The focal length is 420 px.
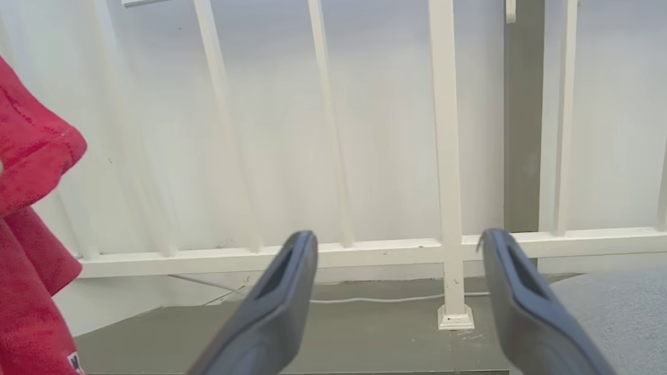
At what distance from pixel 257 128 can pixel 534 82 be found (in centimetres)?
64.8

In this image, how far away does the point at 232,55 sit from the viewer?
1012 mm

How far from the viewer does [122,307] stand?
42.18 inches

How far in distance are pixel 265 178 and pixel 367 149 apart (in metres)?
0.278

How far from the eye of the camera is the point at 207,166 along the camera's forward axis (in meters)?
1.094

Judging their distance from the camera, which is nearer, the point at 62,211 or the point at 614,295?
the point at 614,295

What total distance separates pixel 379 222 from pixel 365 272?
0.136m

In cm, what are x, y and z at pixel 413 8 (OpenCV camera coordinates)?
(17.0, -38.1, 89.0)

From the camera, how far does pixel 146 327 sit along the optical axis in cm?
102.2

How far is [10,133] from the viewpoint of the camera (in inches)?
8.06

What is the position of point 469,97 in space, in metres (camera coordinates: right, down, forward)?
(0.306, -0.203, 0.924)

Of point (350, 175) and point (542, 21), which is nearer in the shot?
point (542, 21)

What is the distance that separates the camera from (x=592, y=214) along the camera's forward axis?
0.936m

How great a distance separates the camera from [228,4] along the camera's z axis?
975mm

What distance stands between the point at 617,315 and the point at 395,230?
0.686 metres

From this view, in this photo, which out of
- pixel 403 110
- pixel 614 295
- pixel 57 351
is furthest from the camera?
pixel 403 110

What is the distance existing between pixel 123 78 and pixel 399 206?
25.25 inches

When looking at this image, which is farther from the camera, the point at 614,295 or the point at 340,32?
the point at 340,32

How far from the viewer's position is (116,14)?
0.996 m

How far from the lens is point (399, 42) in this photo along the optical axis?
919mm

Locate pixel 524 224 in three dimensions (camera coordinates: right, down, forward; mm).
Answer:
(443, 86, 922)

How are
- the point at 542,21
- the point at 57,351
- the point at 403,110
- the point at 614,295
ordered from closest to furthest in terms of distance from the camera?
the point at 57,351, the point at 614,295, the point at 542,21, the point at 403,110

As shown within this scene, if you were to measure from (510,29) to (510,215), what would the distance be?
404 mm
